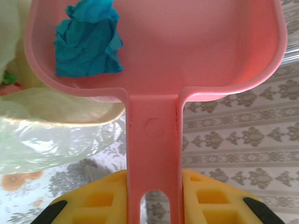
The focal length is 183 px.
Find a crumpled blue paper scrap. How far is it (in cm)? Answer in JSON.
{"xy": [87, 42], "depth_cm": 11.4}
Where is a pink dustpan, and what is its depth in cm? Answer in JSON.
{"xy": [187, 46], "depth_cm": 11.9}
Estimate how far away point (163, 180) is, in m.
0.080
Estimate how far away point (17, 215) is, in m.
0.367
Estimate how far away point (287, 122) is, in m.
0.585
